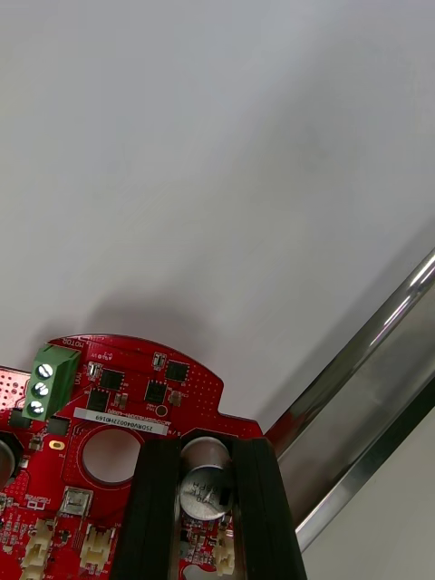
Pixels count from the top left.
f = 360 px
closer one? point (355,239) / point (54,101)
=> point (54,101)
